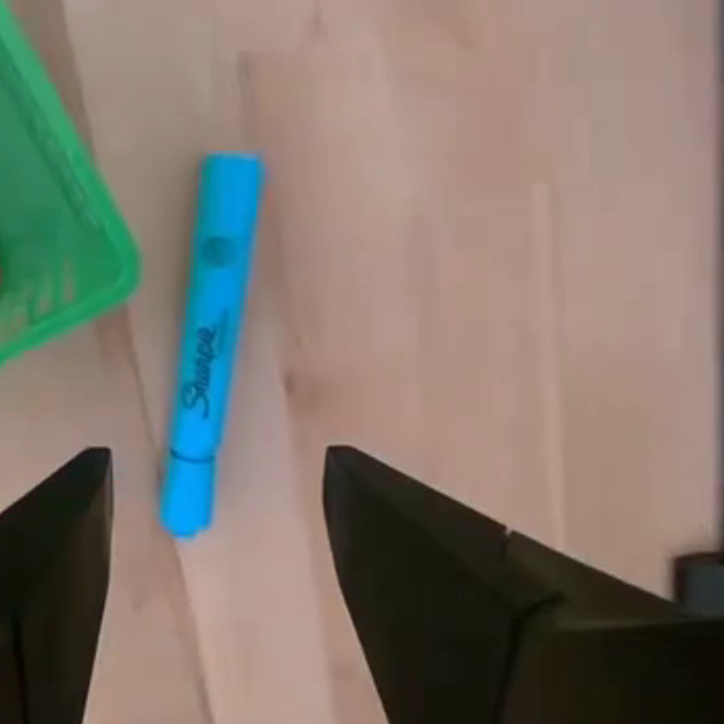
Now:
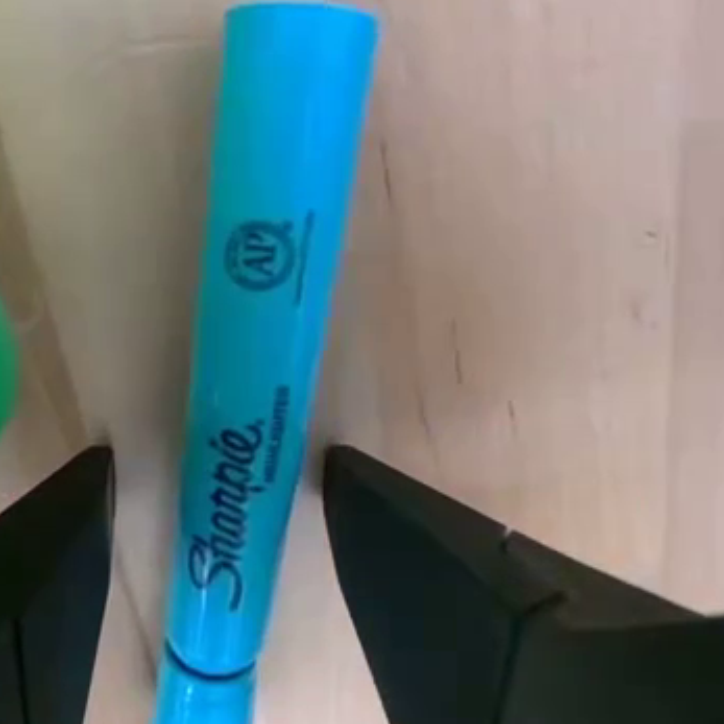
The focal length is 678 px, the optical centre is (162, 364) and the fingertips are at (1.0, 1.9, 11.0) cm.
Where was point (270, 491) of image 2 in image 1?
[221, 358]
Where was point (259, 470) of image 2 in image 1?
[216, 347]
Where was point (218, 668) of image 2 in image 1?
[196, 455]
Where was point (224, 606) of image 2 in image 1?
[199, 417]
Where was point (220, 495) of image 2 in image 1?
[198, 360]
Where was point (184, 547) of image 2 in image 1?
[179, 391]
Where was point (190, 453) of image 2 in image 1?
[189, 344]
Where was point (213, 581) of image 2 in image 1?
[194, 404]
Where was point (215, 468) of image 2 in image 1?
[196, 346]
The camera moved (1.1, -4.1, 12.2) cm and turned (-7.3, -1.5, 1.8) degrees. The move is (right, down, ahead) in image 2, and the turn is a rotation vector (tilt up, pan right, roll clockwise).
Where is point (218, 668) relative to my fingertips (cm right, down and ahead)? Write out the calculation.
Match in image 1: (196, 455)
Lens distortion: small
With the camera's turn undone = (196, 455) rotated by (7.3, 1.5, -1.8) degrees = (215, 367)
Disparity in y = 367 - 668 = -301 px
Pixels from centre = 367 - 364 = 3 px
Depth = (focal length × move down - pixels from centre × move ahead) / disparity = (678 × (-4.1) - 3 × 12.2) / (-301) = (-2779.8 - 36.6) / (-301) = -2816.4 / (-301) = 9.4 cm
Right of the camera = (x - centre x) × depth / focal length = (218 - 162) × 9.4 / 678 = 0.8 cm
Down from the camera = (y - centre y) × depth / focal length = (668 - 364) × 9.4 / 678 = 4.2 cm
Offset = (right, down, depth) - fingertips = (0.8, 4.2, 9.4) - (1.0, 1.9, 11.0) = (-0.2, 2.3, -1.6) cm
Between the fingers? maybe
